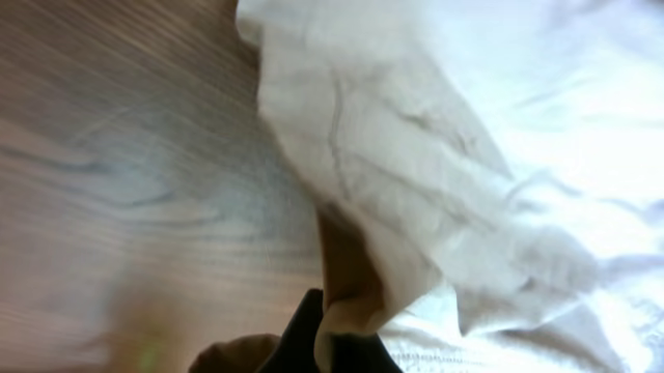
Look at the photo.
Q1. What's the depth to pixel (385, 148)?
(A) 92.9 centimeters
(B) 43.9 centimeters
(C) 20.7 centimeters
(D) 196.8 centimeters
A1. (C)

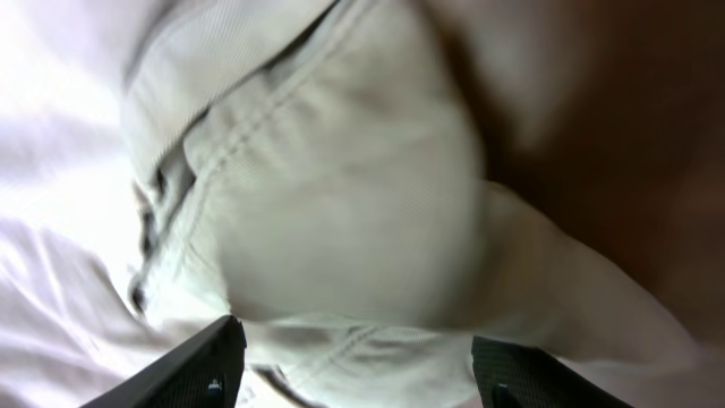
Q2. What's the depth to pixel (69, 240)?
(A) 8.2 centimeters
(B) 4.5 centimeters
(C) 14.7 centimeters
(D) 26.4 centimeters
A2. (C)

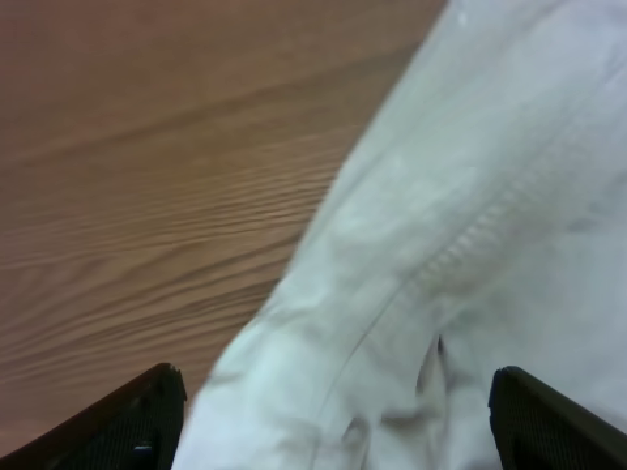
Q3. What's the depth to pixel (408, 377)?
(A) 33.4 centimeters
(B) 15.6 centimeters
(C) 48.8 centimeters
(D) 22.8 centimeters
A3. (D)

